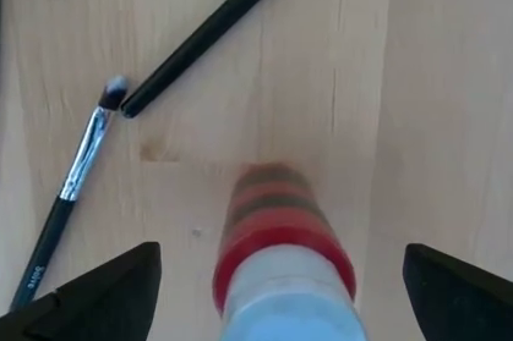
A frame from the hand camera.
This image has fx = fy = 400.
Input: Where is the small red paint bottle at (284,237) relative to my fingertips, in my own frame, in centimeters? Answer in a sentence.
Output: In the tool frame, the small red paint bottle at (284,237) is offset from the fingertips by 0.3 centimeters to the left, 1.5 centimeters up and 1.6 centimeters back.
